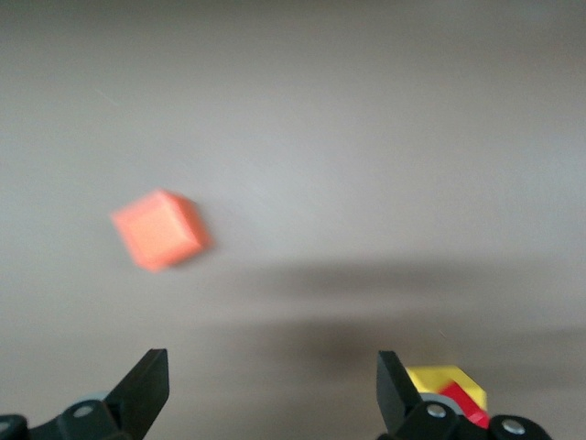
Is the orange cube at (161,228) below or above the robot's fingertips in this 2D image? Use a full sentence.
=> The orange cube at (161,228) appears above the robot's fingertips in the 2D image.
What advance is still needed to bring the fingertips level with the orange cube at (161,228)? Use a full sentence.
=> In the gripper's forward direction, the gap from the tips to the orange cube at (161,228) measures 13.3 centimeters.
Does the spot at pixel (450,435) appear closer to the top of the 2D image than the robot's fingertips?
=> No.
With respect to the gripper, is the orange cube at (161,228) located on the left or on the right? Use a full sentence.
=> Relative to my fingers, the orange cube at (161,228) is on my left.
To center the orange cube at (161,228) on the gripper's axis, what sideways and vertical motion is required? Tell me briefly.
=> Move 10.1 centimeters left and 4.7 centimeters up.
